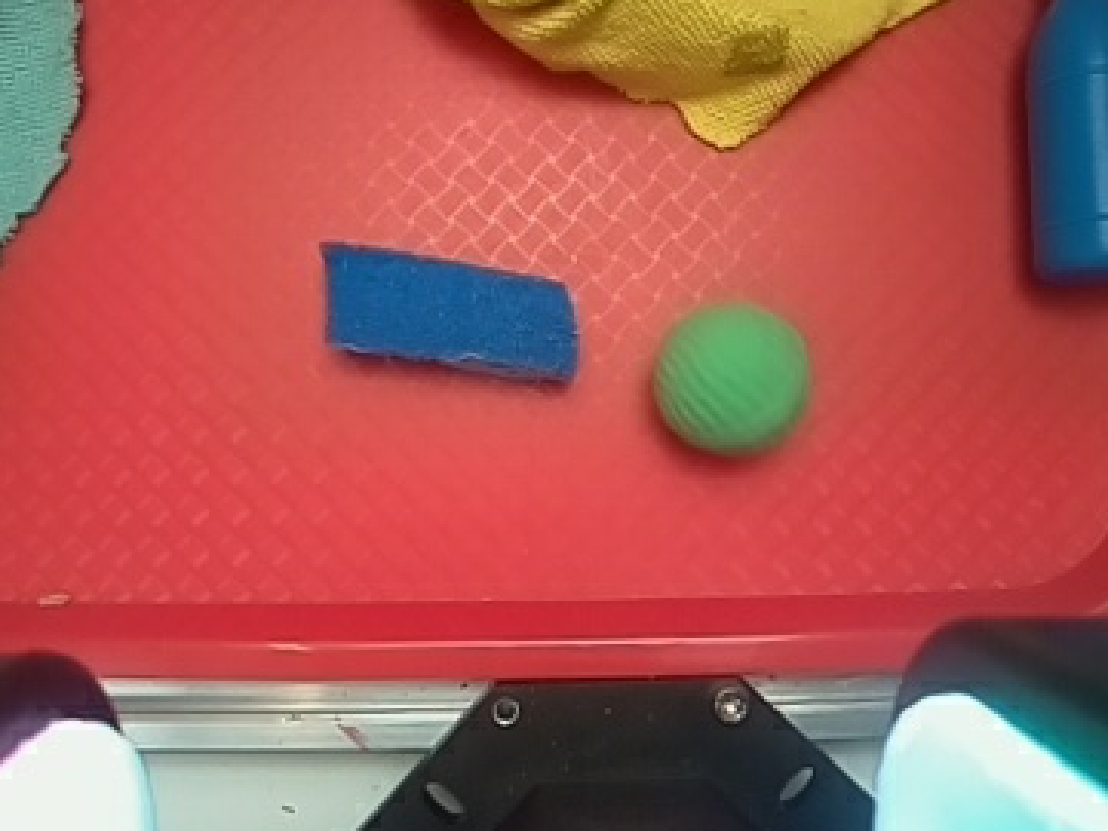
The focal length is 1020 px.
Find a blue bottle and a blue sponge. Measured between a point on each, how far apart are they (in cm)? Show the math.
Blue bottle: at (1097, 139), depth ≈ 27.1 cm
Blue sponge: at (443, 308), depth ≈ 28.3 cm
Offset across the image ≈ 18.6 cm
Depth offset = 28.3 − 27.1 = 1.2 cm
Straight-line distance = √(offset across the image² + depth offset²) = √(18.6² + 1.2²) = 18.6 cm
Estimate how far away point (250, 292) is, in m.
0.298
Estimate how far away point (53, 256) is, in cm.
30.1
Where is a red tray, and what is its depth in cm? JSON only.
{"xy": [164, 492], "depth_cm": 29.3}
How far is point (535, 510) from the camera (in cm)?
29.0
